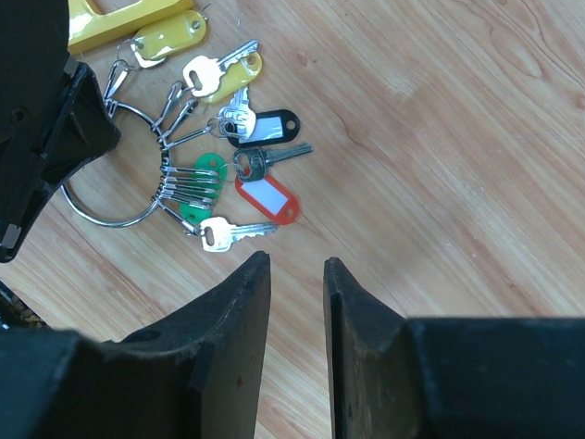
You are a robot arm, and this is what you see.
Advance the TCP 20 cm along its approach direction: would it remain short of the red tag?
No.
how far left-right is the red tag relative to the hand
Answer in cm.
2.6 to the left
